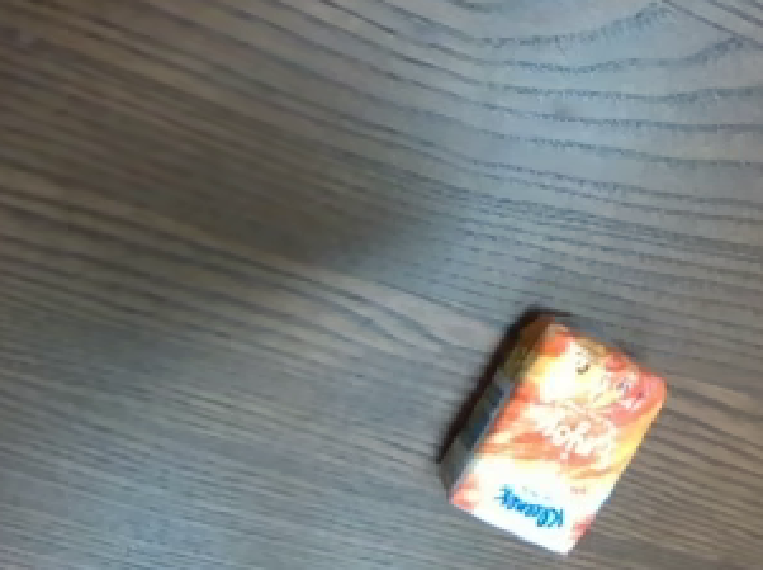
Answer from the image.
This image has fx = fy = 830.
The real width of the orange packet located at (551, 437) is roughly 6 centimeters.
